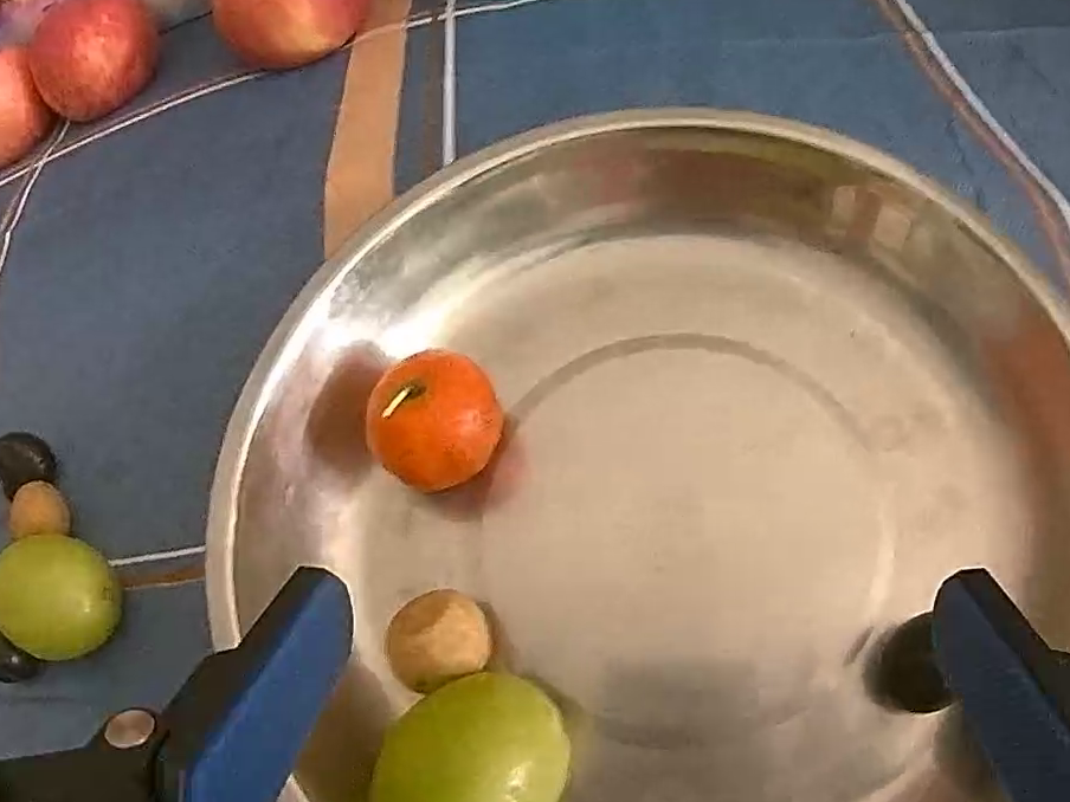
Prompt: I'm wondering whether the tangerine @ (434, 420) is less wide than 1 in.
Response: no

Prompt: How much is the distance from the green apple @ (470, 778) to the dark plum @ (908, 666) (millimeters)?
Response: around 99 mm

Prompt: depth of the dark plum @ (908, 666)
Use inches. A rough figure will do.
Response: around 6 in

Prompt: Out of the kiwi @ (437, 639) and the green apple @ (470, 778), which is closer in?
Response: the green apple

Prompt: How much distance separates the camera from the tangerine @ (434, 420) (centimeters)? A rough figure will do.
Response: around 17 cm

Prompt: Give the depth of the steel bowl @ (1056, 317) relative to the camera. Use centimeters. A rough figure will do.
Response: around 17 cm

